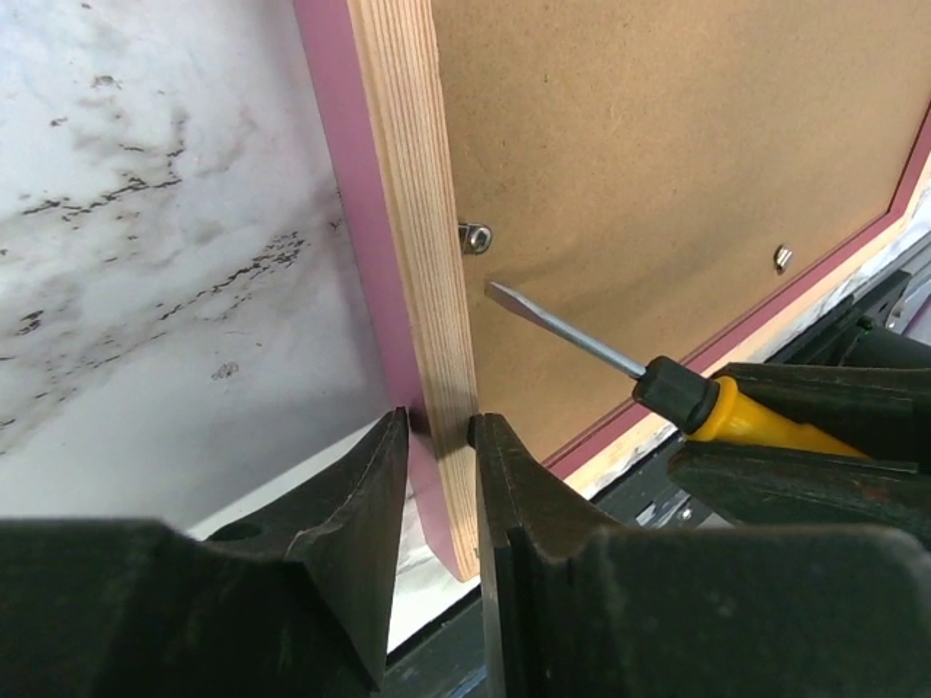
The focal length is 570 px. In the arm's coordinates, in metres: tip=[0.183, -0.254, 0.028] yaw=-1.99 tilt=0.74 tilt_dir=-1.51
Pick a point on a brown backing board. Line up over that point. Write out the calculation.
Brown backing board: pixel (645, 144)
Spot straight below the gripper: (445, 427)
Offset right in the picture ≈ 0.075 m
Offset up in the picture ≈ 0.061 m
Picture right, in the arm's axes = (cos(yaw), sin(yaw)) = (cos(-1.99), sin(-1.99)) = (-0.407, -0.913)
Picture up, in the arm's axes = (-sin(yaw), cos(yaw)) = (0.913, -0.407)
Move = offset right · picture right + offset up · picture up = 0.075 · (-0.407, -0.913) + 0.061 · (0.913, -0.407) = (0.025, -0.093) m
Goal = tip + move = (0.183, -0.254) + (0.025, -0.093) = (0.208, -0.347) m
Length of the move = √(0.025² + (-0.093)²) = 0.096 m
Lined up to begin with (within 0.02 m)? 0.096 ≥ 0.02, so no
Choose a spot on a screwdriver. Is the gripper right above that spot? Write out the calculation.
Screwdriver: pixel (706, 407)
Spot straight below the gripper: (445, 427)
Offset right in the picture ≈ 0.040 m
Offset up in the picture ≈ 0.016 m
Picture right, in the arm's axes = (cos(yaw), sin(yaw)) = (cos(-1.99), sin(-1.99)) = (-0.407, -0.913)
Picture up, in the arm's axes = (-sin(yaw), cos(yaw)) = (0.913, -0.407)
Move = offset right · picture right + offset up · picture up = 0.040 · (-0.407, -0.913) + 0.016 · (0.913, -0.407) = (-0.002, -0.043) m
Goal = tip + move = (0.183, -0.254) + (-0.002, -0.043) = (0.181, -0.297) m
Length of the move = √((-0.002)² + (-0.043)²) = 0.043 m
Lined up (within 0.02 m)? 0.043 ≥ 0.02, so no
